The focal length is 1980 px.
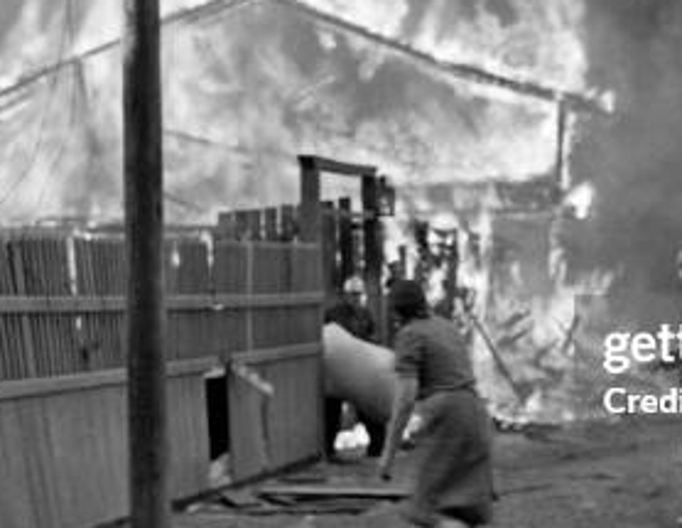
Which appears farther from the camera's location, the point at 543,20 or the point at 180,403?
the point at 543,20

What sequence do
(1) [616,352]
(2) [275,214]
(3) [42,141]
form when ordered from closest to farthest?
(2) [275,214] → (1) [616,352] → (3) [42,141]

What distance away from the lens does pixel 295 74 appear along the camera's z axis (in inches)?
1299

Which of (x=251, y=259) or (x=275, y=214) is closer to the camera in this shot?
(x=251, y=259)

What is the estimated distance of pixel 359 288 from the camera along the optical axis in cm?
2053

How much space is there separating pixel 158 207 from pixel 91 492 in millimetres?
2909

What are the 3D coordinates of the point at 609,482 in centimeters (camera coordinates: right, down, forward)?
(225, 183, 1659)

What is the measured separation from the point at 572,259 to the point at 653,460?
39.2 ft

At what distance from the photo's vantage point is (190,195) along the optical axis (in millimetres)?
32206

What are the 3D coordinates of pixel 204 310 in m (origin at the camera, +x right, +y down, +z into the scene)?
(-1.08, 0.37, 15.80)

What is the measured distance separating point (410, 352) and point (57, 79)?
23.3 meters

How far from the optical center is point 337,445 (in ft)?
67.6

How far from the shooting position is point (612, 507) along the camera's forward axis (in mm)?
14796

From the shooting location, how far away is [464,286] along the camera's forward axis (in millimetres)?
28053

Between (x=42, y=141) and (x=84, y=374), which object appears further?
(x=42, y=141)

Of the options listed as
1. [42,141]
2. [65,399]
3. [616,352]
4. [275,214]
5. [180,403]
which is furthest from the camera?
[42,141]

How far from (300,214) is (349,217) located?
1439 millimetres

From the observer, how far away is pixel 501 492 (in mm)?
16133

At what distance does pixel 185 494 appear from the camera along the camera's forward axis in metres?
15.2

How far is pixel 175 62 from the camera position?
33.3 metres

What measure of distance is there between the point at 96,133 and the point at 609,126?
8555mm

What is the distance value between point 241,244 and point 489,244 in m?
13.8

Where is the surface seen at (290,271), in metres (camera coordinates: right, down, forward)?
(-0.47, 0.07, 18.46)
